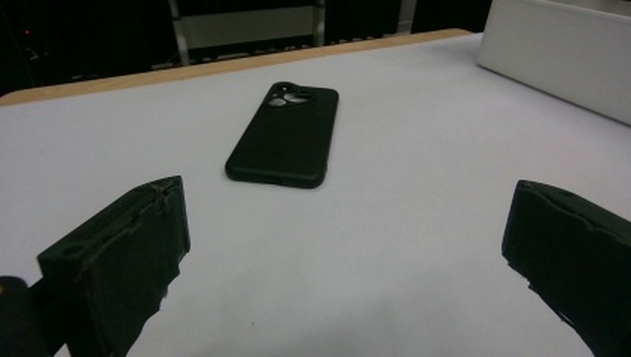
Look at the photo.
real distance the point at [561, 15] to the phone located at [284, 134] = 33.6 cm.
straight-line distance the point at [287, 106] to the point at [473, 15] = 136.4 cm.
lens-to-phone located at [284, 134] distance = 28.5 cm.
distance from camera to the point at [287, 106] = 32.5 cm.
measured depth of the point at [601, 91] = 34.6 cm.
